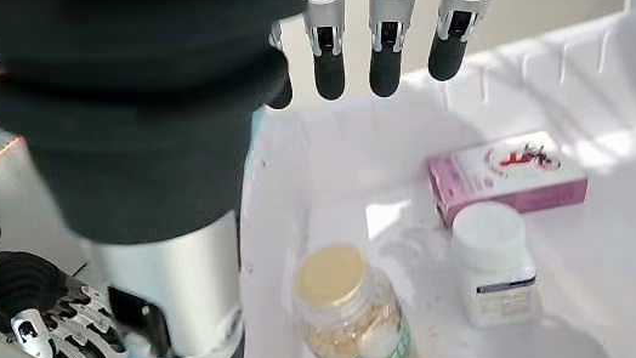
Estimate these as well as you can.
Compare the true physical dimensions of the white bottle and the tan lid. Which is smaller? tan lid
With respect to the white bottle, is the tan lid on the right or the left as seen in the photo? left
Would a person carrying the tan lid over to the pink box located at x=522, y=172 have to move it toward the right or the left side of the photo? right
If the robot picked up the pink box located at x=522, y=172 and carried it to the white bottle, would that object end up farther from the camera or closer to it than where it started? closer
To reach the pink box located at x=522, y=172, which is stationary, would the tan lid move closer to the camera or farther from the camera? farther
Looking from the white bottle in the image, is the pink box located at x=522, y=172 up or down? up
